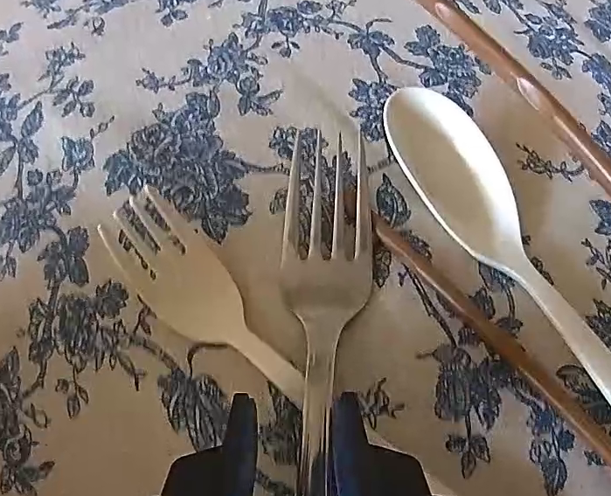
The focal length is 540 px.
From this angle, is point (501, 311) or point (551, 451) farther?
point (501, 311)

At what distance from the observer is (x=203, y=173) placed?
0.595ft

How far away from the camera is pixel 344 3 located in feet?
0.762

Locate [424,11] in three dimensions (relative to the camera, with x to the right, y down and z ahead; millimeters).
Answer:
(55, -109, 227)

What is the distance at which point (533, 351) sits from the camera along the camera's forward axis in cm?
14.3

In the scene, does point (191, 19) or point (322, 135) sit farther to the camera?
point (191, 19)

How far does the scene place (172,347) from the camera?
5.84 inches

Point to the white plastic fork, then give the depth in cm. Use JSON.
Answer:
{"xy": [193, 286], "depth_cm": 15.8}

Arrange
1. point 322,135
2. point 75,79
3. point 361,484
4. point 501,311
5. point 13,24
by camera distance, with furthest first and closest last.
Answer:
point 13,24
point 75,79
point 322,135
point 501,311
point 361,484

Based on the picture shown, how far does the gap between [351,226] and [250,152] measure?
46 millimetres

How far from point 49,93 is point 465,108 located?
0.173 meters

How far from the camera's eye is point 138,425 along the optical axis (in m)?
0.136

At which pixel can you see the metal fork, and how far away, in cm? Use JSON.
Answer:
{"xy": [320, 295], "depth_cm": 15.5}

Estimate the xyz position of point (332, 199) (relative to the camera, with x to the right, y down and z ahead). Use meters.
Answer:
(0.009, -0.016, 0.173)

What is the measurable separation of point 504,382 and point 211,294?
0.290ft

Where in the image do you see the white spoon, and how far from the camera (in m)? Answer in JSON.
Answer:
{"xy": [490, 243], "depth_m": 0.157}

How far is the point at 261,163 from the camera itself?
0.597 ft

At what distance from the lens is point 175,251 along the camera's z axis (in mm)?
164

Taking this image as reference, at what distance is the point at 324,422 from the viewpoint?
0.134 meters

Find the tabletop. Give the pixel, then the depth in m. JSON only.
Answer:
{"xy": [36, 77], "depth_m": 0.217}

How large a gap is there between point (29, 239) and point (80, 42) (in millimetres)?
112
